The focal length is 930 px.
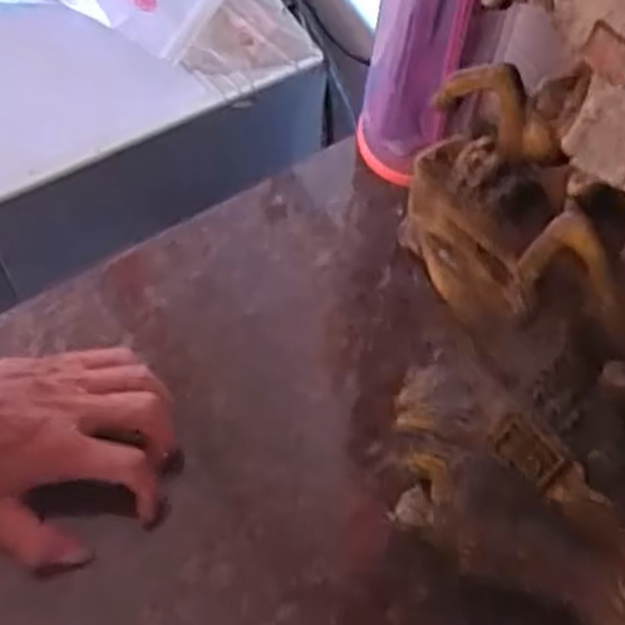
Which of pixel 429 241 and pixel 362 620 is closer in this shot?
pixel 429 241

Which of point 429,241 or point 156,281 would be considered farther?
point 156,281

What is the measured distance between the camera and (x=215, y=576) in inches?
20.58

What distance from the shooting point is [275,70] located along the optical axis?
2.373 ft

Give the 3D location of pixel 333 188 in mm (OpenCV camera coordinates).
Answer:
(14, -85, 633)

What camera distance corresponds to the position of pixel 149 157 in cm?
74.9

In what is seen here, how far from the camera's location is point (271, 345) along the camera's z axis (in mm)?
581

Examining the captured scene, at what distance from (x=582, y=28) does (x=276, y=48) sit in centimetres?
56.4

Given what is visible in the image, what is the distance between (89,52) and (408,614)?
0.448m

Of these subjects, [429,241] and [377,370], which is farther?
[377,370]

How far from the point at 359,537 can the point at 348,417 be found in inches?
2.72

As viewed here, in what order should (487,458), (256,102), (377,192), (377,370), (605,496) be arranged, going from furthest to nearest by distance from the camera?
(256,102) → (377,192) → (377,370) → (487,458) → (605,496)

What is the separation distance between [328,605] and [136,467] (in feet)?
0.419

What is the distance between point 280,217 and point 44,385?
0.642 feet

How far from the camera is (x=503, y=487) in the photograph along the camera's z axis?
47.1cm

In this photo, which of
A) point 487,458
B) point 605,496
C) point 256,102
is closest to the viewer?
point 605,496

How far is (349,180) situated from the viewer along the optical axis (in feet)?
2.090

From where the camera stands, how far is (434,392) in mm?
508

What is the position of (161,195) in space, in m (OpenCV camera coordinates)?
(-0.124, -0.096, 0.755)

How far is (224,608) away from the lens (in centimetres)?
51.5

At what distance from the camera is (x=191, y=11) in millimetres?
722

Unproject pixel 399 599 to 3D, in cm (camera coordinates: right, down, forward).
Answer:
(4.7, 15.4, 51.7)

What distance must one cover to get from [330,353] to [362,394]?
34 millimetres
